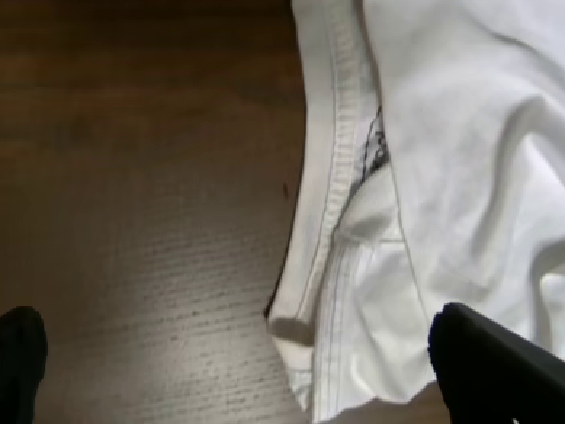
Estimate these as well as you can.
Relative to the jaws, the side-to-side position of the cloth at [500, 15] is 10.8 centimeters right.
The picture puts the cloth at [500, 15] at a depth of 19.4 centimeters.
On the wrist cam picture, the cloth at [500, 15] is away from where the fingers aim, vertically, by 4.2 centimeters up.
